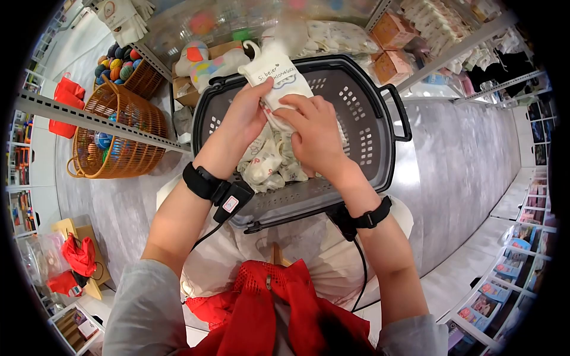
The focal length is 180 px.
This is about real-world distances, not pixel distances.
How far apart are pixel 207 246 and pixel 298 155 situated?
233 millimetres

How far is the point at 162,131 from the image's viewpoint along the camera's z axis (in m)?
0.534

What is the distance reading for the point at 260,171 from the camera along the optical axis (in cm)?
59.0

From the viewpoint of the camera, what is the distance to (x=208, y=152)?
0.227 metres

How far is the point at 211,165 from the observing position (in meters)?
0.229

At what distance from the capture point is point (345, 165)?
256 mm

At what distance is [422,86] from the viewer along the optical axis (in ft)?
2.306

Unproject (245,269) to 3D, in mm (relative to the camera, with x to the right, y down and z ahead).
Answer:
(-83, 202, 339)

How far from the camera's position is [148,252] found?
7.58 inches

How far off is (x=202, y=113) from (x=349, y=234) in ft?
1.357

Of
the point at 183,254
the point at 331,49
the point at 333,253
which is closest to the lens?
the point at 183,254

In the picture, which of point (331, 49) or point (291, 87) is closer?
point (291, 87)

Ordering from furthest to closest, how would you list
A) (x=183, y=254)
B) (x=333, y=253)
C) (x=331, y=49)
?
(x=331, y=49)
(x=333, y=253)
(x=183, y=254)

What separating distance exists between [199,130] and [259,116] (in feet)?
0.641

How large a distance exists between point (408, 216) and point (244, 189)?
0.322m

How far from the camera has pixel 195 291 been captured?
0.298 metres

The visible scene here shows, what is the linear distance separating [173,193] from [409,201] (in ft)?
3.435

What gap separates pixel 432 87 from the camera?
0.700 metres

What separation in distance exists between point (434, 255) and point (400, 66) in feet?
3.753

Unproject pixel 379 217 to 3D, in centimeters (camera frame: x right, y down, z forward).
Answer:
(14.4, 6.7, 24.7)

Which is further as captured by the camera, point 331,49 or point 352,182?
point 331,49

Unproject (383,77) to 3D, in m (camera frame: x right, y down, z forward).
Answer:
(0.445, -0.431, 0.657)

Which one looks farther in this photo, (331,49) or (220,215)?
(331,49)
